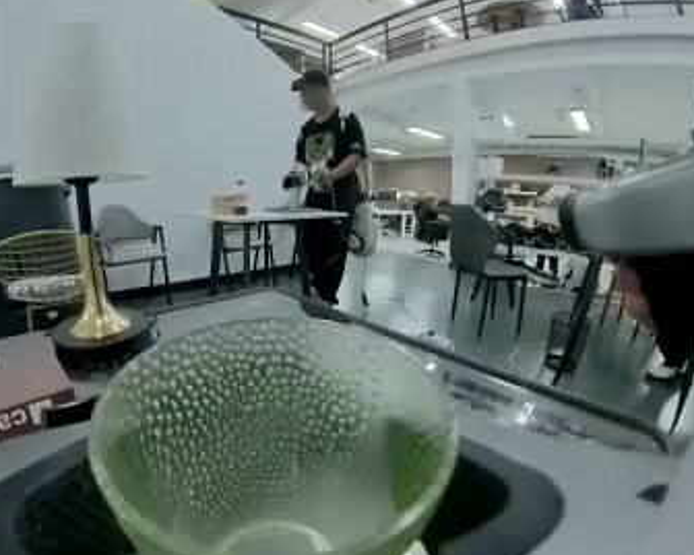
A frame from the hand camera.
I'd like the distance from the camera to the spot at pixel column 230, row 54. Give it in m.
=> Approximately 2.345 m.
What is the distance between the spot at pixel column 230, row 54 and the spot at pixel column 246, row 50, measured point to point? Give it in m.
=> About 0.205 m, straight-line.
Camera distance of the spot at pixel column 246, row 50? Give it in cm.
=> Maybe 246.2 cm.
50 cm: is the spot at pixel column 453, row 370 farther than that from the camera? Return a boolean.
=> False
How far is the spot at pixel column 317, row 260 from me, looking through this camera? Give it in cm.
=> 226.0 cm from the camera.
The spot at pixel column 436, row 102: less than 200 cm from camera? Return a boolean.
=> False
